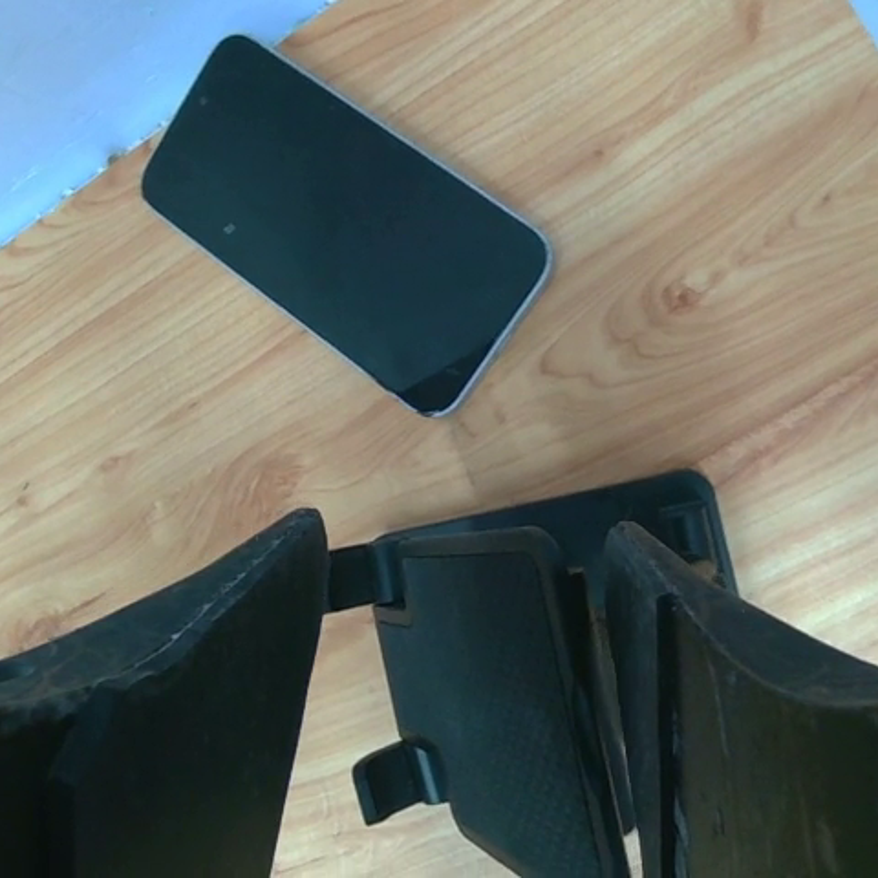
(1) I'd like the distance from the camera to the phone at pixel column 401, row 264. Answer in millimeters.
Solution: Estimated at 263 millimeters.
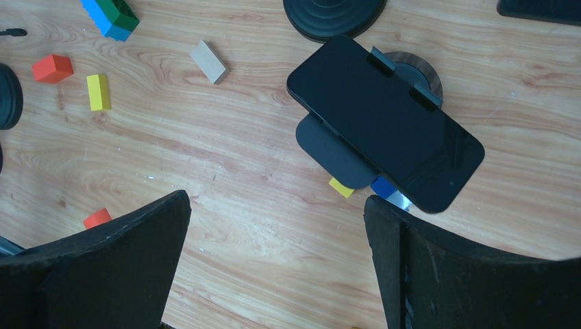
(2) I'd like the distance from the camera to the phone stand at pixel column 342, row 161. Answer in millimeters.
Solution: Estimated at 209 millimeters.
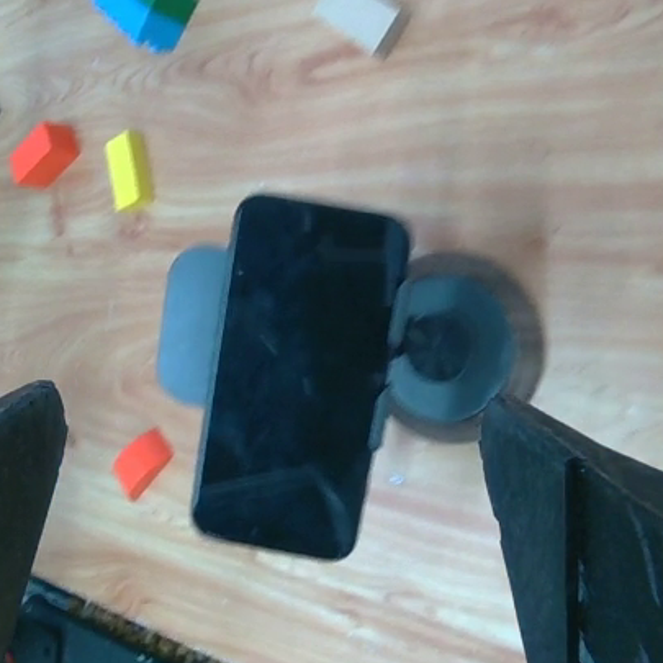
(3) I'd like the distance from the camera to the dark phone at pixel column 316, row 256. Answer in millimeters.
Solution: Estimated at 273 millimeters.
